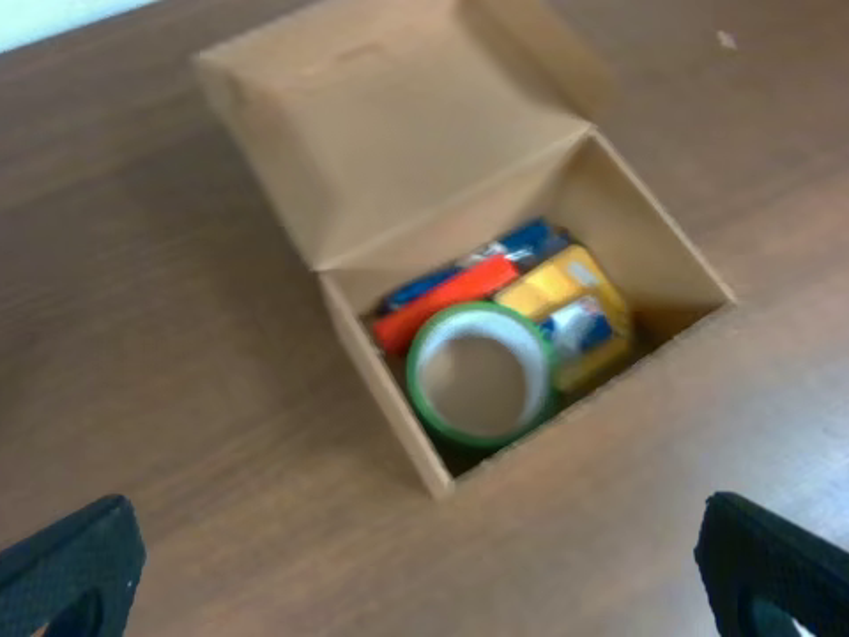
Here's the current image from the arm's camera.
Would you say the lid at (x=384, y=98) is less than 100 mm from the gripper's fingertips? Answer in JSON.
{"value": false}
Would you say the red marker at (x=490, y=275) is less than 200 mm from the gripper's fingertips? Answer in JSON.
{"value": false}
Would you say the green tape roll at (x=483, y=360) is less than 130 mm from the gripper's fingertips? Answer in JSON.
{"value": false}
